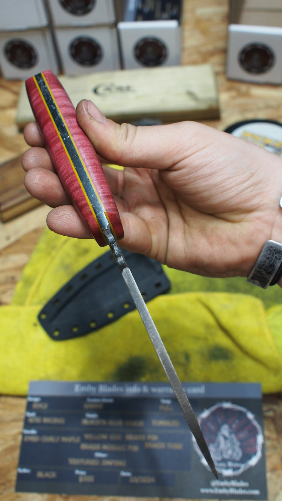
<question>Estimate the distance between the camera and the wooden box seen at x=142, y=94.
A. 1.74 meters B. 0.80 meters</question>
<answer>B</answer>
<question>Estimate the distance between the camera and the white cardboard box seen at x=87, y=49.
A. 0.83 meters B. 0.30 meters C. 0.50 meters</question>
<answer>A</answer>
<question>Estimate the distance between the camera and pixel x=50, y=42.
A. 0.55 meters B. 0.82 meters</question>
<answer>B</answer>
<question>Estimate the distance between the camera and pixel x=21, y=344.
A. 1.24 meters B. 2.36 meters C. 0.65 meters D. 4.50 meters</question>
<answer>C</answer>
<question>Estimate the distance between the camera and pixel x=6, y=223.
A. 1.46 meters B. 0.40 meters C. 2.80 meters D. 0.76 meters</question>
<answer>D</answer>
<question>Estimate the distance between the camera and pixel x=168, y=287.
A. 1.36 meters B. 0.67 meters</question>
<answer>B</answer>
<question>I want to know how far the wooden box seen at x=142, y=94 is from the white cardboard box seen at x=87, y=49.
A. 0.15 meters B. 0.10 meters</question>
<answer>B</answer>
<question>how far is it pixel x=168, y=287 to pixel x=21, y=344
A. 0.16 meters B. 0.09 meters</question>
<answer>A</answer>
